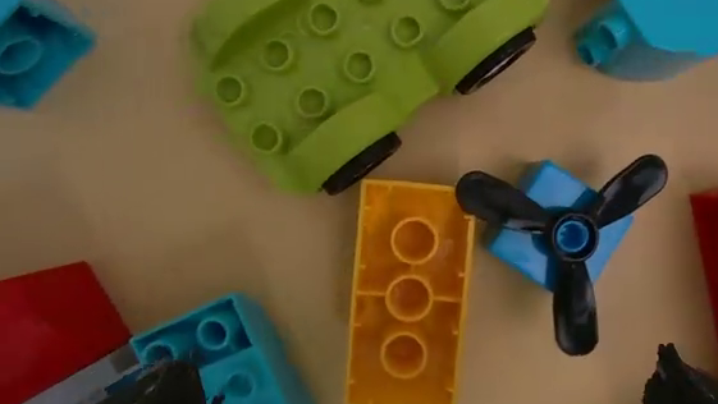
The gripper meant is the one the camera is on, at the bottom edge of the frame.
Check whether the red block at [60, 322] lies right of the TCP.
No.
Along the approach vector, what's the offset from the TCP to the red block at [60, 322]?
Estimated 3.8 cm.
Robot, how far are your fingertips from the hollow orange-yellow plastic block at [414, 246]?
Close to 5.5 cm.
